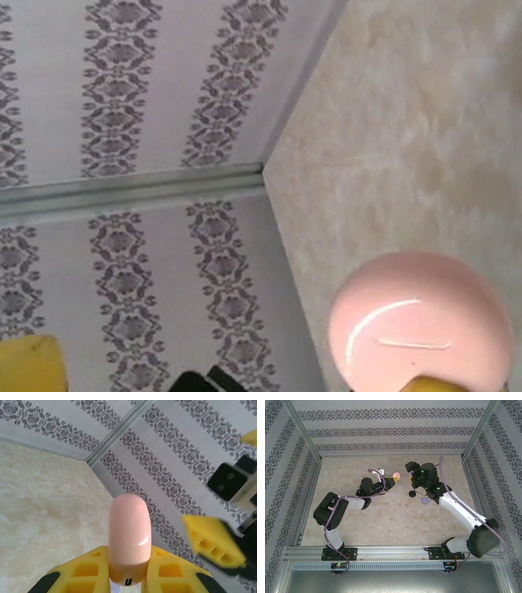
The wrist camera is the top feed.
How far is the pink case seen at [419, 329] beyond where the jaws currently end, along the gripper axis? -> ~1.9 in.
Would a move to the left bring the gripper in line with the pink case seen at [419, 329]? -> No.
